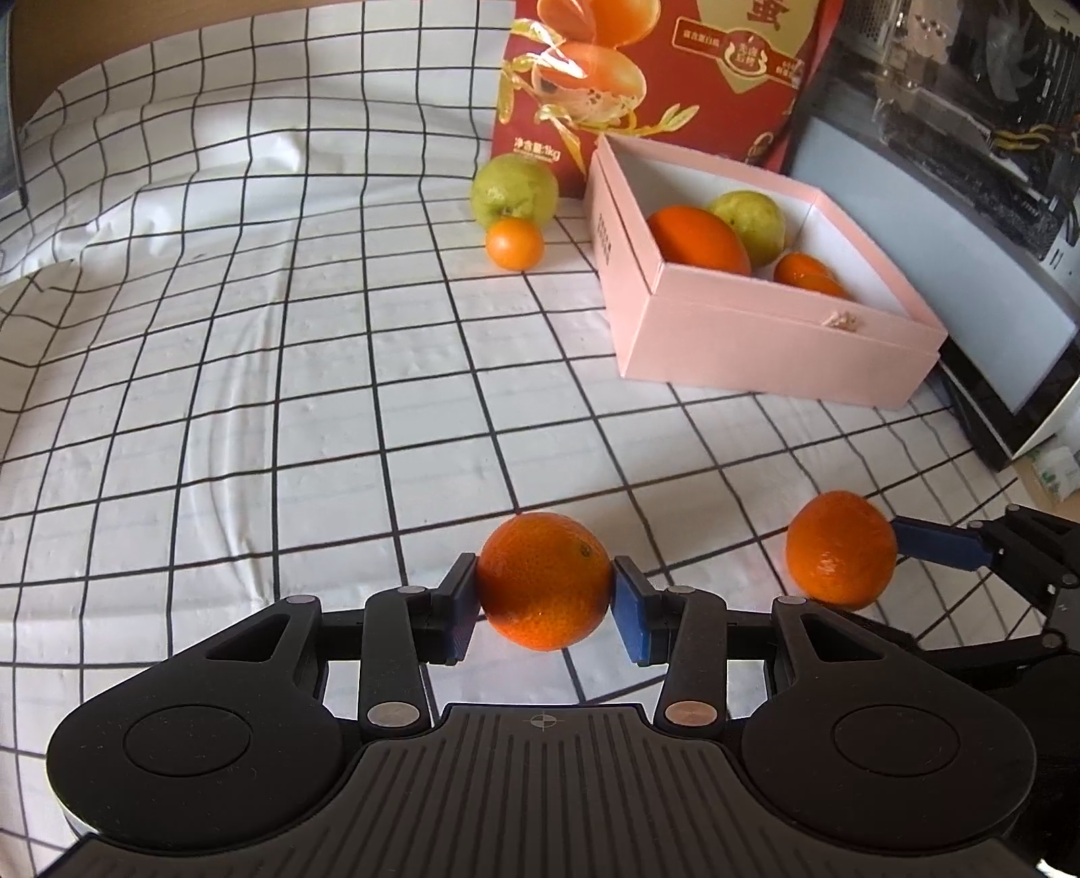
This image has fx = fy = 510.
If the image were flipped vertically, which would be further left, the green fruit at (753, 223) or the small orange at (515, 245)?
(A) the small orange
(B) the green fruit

(A) the small orange

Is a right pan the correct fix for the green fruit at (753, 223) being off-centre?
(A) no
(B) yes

(B) yes

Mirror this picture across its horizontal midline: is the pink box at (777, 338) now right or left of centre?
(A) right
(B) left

(A) right

